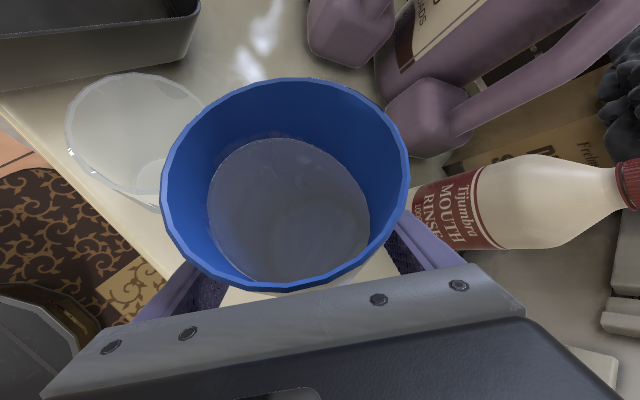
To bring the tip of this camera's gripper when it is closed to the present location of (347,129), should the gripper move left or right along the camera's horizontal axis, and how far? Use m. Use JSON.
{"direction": "right", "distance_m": 0.025}

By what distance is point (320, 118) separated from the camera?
0.140 m

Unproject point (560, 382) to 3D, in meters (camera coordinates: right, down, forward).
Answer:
(0.038, 0.029, 0.040)

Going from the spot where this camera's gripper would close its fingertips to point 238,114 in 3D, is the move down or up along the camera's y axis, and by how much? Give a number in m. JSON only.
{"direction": "up", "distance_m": 0.060}

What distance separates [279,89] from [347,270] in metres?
0.094

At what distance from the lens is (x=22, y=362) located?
2.057 feet

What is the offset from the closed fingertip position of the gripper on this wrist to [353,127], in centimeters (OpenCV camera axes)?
(2.7, -5.4, -5.2)

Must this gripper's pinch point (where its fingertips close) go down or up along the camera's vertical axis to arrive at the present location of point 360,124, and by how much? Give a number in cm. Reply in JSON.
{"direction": "up", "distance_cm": 5.4}

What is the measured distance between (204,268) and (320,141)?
0.333ft

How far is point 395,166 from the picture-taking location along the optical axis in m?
0.108

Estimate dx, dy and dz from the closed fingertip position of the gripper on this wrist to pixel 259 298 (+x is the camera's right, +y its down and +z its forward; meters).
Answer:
(-0.054, 0.087, 0.083)

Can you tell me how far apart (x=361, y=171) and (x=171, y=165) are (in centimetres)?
9.9

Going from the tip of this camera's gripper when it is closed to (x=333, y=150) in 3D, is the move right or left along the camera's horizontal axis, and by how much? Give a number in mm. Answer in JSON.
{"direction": "right", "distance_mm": 18}

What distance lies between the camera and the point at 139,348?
2.53 inches

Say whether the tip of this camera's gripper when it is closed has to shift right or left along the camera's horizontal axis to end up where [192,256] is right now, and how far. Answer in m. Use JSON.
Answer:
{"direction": "left", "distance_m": 0.034}

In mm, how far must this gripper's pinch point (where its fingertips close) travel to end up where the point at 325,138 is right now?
64

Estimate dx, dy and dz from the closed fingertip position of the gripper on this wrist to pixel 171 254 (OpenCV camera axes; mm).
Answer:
(-131, 35, 56)

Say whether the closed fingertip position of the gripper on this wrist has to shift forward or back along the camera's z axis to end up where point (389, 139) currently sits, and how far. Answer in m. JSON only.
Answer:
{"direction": "back", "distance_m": 0.075}

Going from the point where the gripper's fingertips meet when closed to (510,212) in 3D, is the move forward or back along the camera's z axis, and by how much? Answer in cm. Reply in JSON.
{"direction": "forward", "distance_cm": 2.7}

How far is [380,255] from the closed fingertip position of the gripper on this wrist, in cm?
19.5
